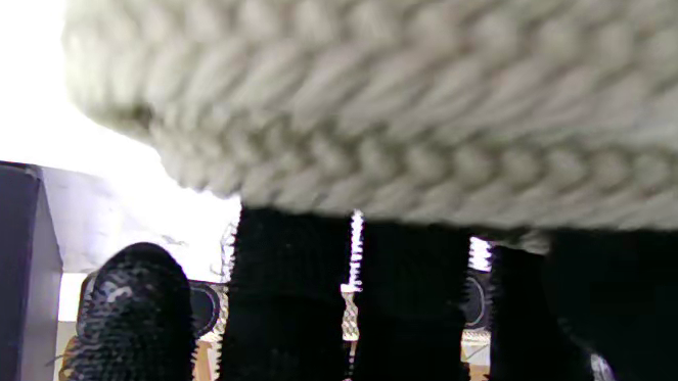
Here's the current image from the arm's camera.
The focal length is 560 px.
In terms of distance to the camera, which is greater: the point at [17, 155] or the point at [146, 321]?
The point at [17, 155].
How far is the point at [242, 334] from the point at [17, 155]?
11.2 centimetres.
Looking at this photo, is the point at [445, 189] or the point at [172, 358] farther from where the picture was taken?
The point at [172, 358].
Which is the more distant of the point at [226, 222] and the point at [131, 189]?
The point at [226, 222].
